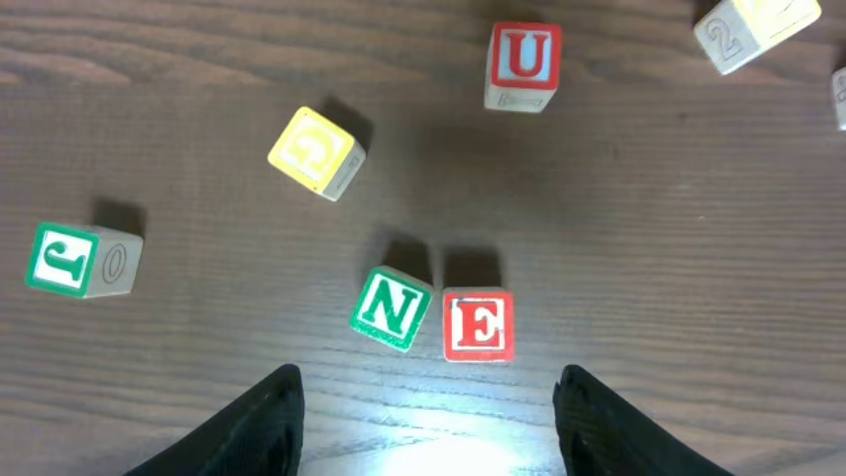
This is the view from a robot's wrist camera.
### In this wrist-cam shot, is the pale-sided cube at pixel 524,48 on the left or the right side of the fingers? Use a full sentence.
To grasp the pale-sided cube at pixel 524,48, the jaws have to slide right.

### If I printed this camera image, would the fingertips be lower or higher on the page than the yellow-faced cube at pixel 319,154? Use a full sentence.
The fingertips are lower in the camera image.

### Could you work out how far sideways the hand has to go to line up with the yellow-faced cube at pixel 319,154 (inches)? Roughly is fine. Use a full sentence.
Compared with the fingertips, the yellow-faced cube at pixel 319,154 sits off to the side by 2 inches left.

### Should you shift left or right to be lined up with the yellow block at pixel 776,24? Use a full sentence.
To line up with the yellow block at pixel 776,24, the gripper must shift right.

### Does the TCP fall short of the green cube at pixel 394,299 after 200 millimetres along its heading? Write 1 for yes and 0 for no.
0

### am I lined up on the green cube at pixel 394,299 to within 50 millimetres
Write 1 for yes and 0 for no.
1

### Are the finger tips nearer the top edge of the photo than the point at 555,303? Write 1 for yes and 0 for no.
0.

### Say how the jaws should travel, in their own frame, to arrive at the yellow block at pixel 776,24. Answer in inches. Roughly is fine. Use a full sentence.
The TCP reaches the yellow block at pixel 776,24 after a tool-frame translation of 6 inches right, 3 inches up and 5 inches forward.

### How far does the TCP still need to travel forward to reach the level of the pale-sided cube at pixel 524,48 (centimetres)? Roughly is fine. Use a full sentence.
Ignoring sideways offset, the pale-sided cube at pixel 524,48 is ahead of the fingertips along the approach axis by 14 centimetres.

